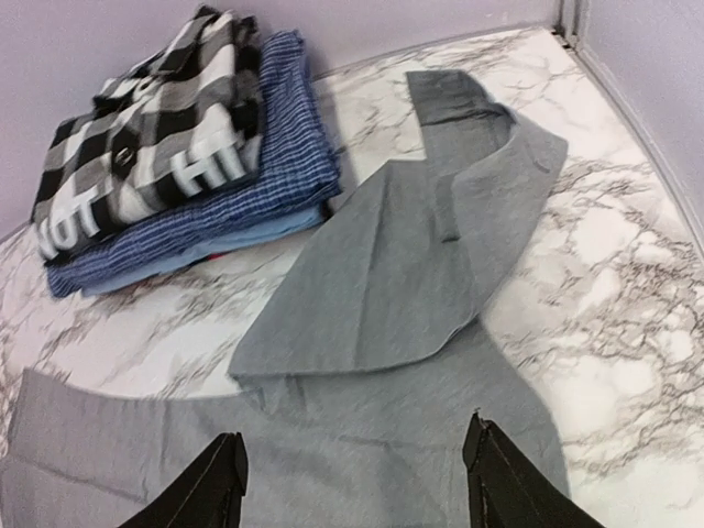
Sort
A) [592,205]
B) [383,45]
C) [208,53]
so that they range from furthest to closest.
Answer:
1. [383,45]
2. [208,53]
3. [592,205]

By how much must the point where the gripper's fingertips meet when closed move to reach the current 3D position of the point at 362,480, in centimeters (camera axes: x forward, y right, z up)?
(12.0, 1.1, -8.7)

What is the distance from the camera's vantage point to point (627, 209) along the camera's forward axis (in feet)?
0.750

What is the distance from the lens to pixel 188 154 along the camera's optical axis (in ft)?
0.743

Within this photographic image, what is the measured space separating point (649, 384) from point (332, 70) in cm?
41.6

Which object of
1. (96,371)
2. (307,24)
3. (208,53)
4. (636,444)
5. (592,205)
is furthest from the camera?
(307,24)

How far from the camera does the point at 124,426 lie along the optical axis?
11.08 inches

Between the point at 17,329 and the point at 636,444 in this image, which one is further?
the point at 17,329

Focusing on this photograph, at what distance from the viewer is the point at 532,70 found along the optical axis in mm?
309

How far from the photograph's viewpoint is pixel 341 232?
25.2 cm

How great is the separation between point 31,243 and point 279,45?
51.4 centimetres

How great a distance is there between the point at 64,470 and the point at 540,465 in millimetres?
434

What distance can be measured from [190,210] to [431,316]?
0.182m

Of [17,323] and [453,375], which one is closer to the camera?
[453,375]

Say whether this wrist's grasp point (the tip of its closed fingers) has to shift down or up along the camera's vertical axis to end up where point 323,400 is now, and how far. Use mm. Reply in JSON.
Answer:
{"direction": "down", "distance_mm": 42}

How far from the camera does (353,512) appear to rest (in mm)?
205

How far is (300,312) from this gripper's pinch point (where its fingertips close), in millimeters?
145

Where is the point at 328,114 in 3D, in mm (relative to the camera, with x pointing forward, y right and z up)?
(358, -15, 145)

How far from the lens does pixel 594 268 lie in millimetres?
222

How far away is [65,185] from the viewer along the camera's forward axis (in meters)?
0.260

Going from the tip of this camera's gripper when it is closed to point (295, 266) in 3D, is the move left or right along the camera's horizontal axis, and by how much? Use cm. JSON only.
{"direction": "left", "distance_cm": 3.2}

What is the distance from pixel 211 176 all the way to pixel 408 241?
0.141m

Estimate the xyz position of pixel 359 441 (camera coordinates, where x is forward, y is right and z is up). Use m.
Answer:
(0.225, 0.010, -0.116)

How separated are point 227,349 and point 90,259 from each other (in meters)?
0.144

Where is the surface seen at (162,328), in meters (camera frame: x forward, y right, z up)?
(0.312, -0.163, -0.060)

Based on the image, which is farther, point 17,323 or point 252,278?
point 17,323

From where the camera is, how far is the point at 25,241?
486mm
